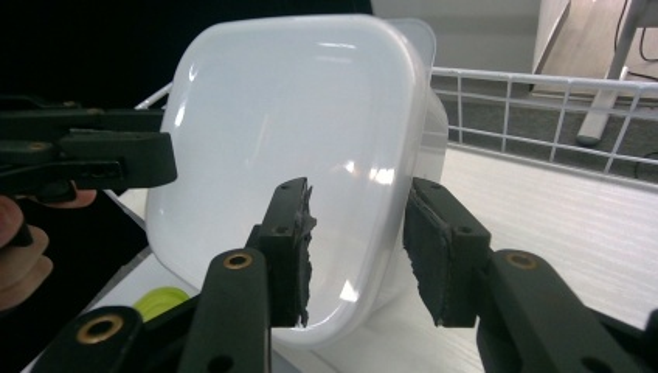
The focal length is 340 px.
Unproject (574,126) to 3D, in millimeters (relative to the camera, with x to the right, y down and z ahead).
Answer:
(973, -234, 1321)

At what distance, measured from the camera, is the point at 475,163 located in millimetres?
205

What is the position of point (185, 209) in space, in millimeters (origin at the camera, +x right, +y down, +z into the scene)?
(-74, 12, 175)

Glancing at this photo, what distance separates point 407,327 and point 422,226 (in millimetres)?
85

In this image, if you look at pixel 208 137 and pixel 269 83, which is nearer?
pixel 269 83

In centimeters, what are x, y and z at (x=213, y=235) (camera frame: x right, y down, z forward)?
(-5.7, 2.4, 16.7)

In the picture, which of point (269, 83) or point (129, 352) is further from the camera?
point (269, 83)

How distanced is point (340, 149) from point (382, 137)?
1.7cm

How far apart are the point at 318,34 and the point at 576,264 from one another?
0.148 meters

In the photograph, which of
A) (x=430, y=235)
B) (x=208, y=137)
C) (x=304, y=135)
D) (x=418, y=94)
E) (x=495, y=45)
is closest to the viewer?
(x=430, y=235)

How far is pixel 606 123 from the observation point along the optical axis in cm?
127.4

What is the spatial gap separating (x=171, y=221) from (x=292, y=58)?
0.107 m

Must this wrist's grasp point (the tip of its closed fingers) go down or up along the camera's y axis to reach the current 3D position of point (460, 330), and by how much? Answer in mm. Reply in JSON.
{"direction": "down", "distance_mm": 54}

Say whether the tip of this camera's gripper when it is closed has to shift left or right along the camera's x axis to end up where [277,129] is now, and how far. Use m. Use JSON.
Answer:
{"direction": "left", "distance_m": 0.030}

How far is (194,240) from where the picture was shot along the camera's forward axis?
0.557 ft

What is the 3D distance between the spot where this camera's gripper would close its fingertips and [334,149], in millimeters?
21

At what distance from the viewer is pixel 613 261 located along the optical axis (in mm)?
146

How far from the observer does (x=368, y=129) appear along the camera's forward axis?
0.107m

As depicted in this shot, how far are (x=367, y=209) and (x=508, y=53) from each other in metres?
1.686

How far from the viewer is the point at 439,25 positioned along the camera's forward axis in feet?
5.097

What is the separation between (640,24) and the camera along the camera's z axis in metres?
1.175

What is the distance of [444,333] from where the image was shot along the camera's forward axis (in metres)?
0.142

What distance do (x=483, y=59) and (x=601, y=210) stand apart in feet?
5.321

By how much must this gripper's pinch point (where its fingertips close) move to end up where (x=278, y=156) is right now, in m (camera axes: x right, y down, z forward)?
(-0.030, -0.019, 0.028)

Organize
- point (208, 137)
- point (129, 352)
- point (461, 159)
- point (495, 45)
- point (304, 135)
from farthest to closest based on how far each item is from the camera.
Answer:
point (495, 45), point (461, 159), point (208, 137), point (304, 135), point (129, 352)

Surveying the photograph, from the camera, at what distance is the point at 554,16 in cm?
154.8

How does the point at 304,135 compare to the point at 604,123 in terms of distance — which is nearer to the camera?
the point at 304,135
